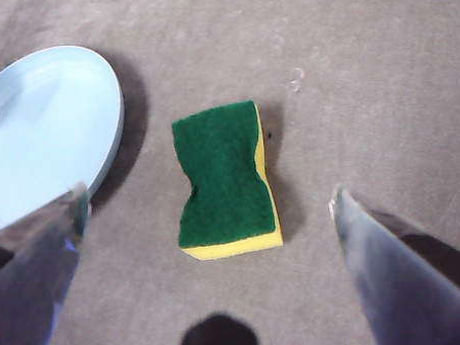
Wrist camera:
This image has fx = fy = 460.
**how far to the sponge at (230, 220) from gripper tips in each direction
Measure in m. Reply in plain English.**
I'd say 0.012 meters to the right, 0.098 meters down and 0.130 meters forward.

**How far laterally do the gripper fingers have to travel to be aligned with the plate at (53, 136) (m)? Reply in plain English.**
Estimate: 0.147 meters to the left.

**Would moving the gripper 0.14 meters in its pointing direction leave it still before the plate?**
yes

